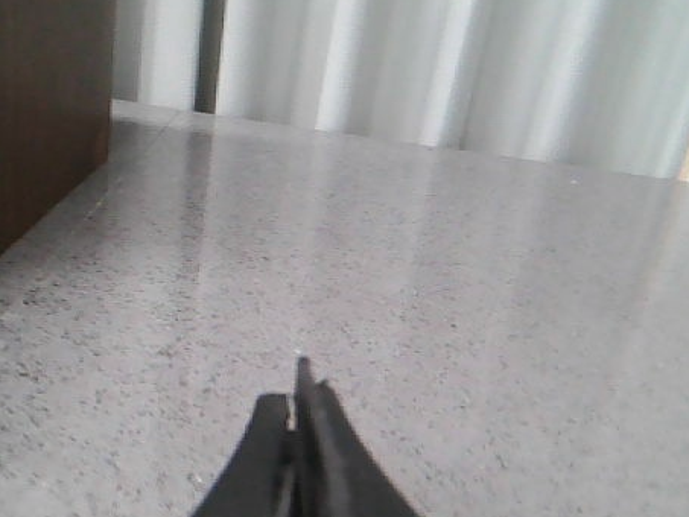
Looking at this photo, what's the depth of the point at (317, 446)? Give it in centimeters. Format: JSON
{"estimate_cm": 9.3}
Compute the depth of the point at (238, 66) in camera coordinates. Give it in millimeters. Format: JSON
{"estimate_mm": 763}
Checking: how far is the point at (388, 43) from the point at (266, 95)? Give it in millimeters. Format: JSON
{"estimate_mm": 135}
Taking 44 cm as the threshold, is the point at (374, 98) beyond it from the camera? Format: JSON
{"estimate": true}
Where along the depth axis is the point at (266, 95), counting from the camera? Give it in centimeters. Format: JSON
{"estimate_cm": 77.9}
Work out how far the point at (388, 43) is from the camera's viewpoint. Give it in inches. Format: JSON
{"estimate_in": 29.9}
